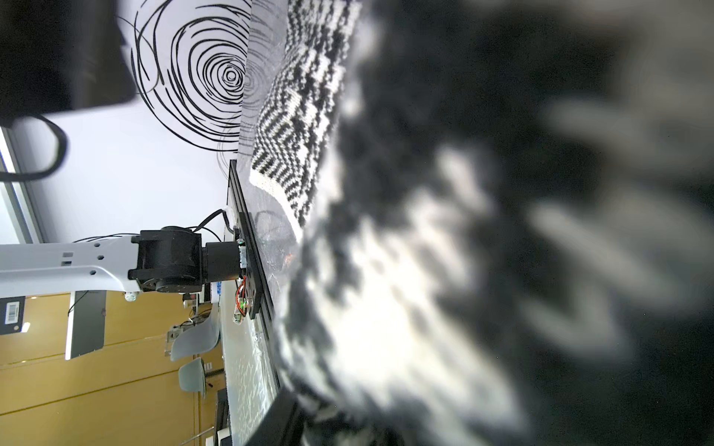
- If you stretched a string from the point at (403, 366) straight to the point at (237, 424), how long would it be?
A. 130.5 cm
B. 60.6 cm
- B.
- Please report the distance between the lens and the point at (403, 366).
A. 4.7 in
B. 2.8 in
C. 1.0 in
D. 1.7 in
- A.
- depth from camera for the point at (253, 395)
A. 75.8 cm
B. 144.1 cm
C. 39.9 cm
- C.
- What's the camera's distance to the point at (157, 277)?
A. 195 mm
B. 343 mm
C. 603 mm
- B.
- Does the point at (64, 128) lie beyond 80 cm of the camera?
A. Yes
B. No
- B.
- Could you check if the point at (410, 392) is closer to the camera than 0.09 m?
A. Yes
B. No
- A.
